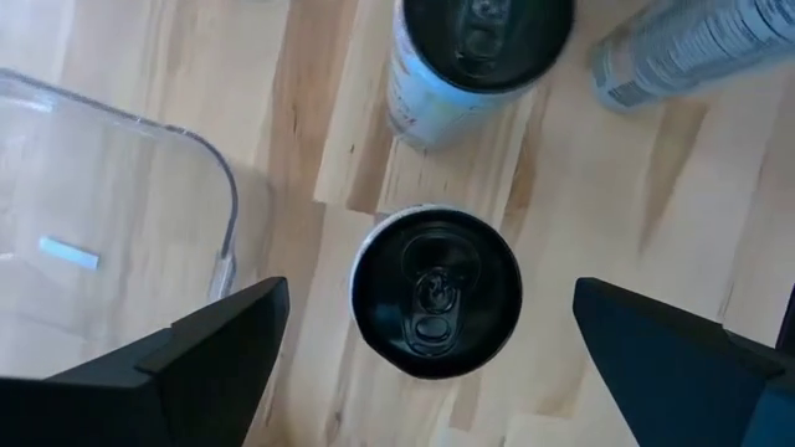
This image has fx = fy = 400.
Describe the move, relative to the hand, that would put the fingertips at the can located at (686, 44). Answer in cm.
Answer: Right by 12.7 cm, up by 7.3 cm and forward by 11.4 cm
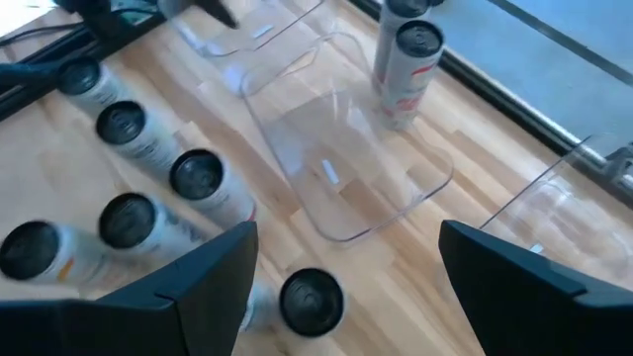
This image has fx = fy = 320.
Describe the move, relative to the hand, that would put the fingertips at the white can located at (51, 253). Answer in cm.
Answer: Left by 25.0 cm, down by 10.6 cm and forward by 14.3 cm
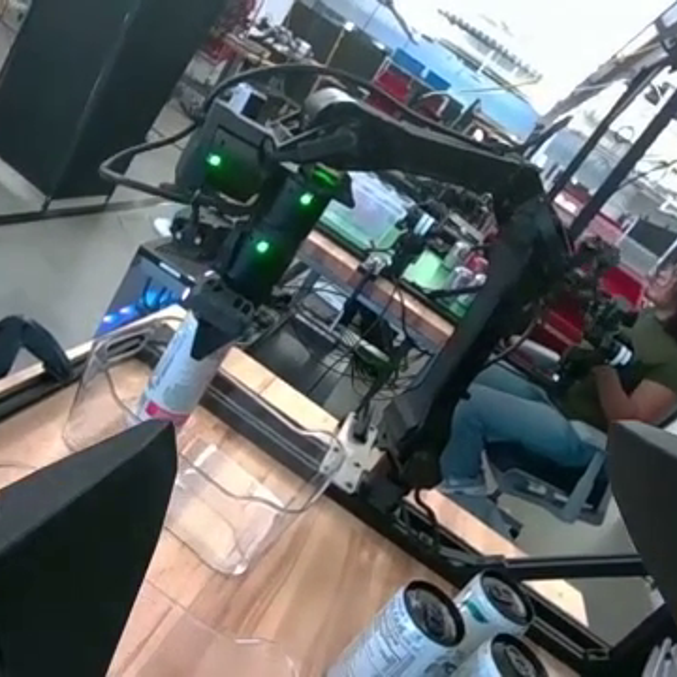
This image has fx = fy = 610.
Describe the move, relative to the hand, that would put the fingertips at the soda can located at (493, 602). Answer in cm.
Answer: Right by 11.0 cm, down by 31.1 cm and forward by 29.6 cm
